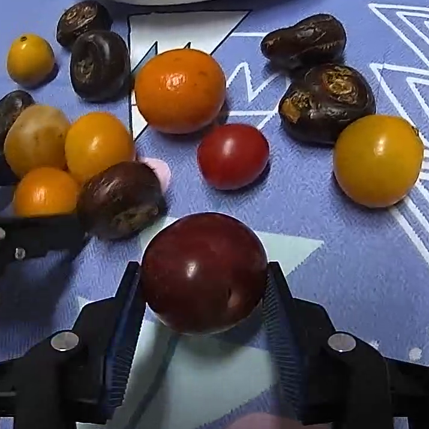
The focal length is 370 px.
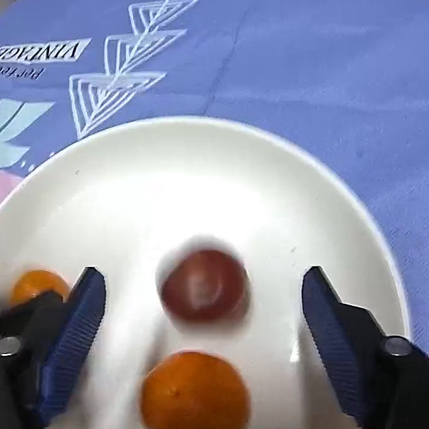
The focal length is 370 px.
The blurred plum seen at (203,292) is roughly 0.040 meters across.
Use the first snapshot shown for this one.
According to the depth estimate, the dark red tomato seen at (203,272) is 0.102 meters from the camera.
